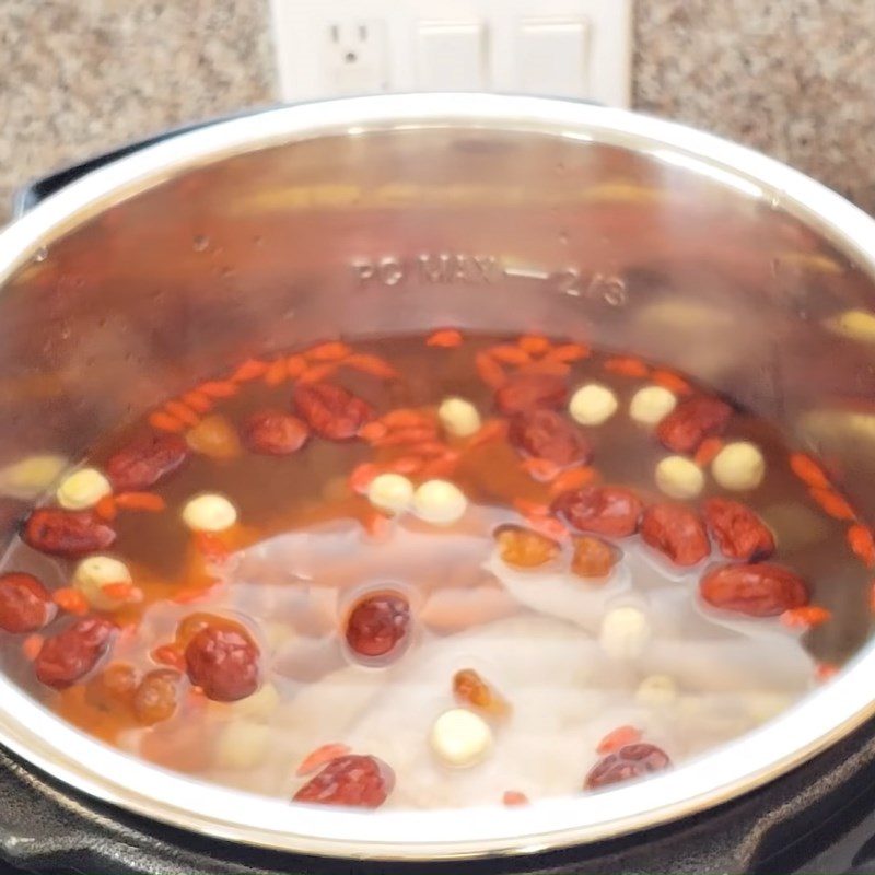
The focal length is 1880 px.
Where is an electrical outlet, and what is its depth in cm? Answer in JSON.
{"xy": [354, 57], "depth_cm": 86.2}
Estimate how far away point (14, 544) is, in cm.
81.8
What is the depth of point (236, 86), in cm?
88.0
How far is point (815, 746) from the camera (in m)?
0.580
